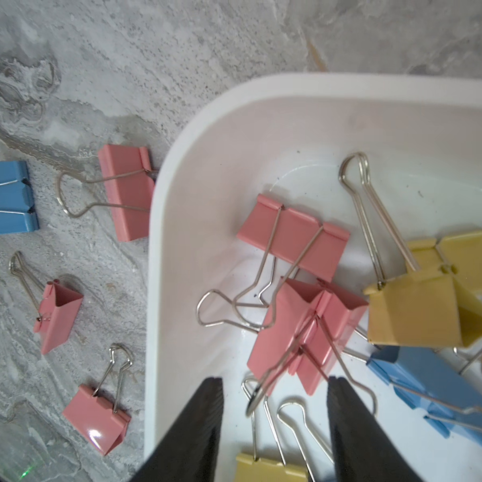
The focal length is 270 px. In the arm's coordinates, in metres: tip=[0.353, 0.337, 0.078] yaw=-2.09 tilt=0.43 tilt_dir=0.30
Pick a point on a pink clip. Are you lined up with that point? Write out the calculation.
Pink clip: at (307, 330)
Where the gripper would land: (301, 341)
Offset right in the image ≈ 0.002 m
Offset up in the image ≈ 0.005 m
Image right, in the arm's axes = (cos(yaw), sin(yaw)) = (cos(-2.09), sin(-2.09)) = (-0.496, -0.868)
Image up, in the arm's axes = (-sin(yaw), cos(yaw)) = (0.868, -0.496)
Move = offset right · image right + offset up · image up = 0.002 · (-0.496, -0.868) + 0.005 · (0.868, -0.496) = (0.003, -0.004) m
Goal = tip + move = (0.353, 0.337) + (0.003, -0.004) = (0.356, 0.333) m
Distance to move = √(0.003² + (-0.004)²) = 0.005 m
Lined up (within 0.02 m)? 0.005 < 0.02, so yes
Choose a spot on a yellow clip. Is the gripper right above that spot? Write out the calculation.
Yellow clip: at (421, 308)
Where the gripper would land: (301, 341)
Offset right in the image ≈ 0.048 m
Offset up in the image ≈ 0.024 m
Image right, in the arm's axes = (cos(yaw), sin(yaw)) = (cos(-2.09), sin(-2.09)) = (-0.496, -0.868)
Image up, in the arm's axes = (-sin(yaw), cos(yaw)) = (0.868, -0.496)
Move = offset right · image right + offset up · image up = 0.048 · (-0.496, -0.868) + 0.024 · (0.868, -0.496) = (-0.003, -0.054) m
Goal = tip + move = (0.353, 0.337) + (-0.003, -0.054) = (0.350, 0.283) m
Distance to move = √((-0.003)² + (-0.054)²) = 0.054 m
Lined up (within 0.02 m)? 0.054 ≥ 0.02, so no
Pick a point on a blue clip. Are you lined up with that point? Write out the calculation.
Blue clip: at (428, 384)
Where the gripper would land: (301, 341)
Offset right in the image ≈ 0.056 m
Offset up in the image ≈ -0.016 m
Image right, in the arm's axes = (cos(yaw), sin(yaw)) = (cos(-2.09), sin(-2.09)) = (-0.496, -0.868)
Image up, in the arm's axes = (-sin(yaw), cos(yaw)) = (0.868, -0.496)
Move = offset right · image right + offset up · image up = 0.056 · (-0.496, -0.868) + (-0.016) · (0.868, -0.496) = (-0.042, -0.041) m
Goal = tip + move = (0.353, 0.337) + (-0.042, -0.041) = (0.311, 0.296) m
Distance to move = √((-0.042)² + (-0.041)²) = 0.059 m
Lined up (within 0.02 m)? 0.059 ≥ 0.02, so no
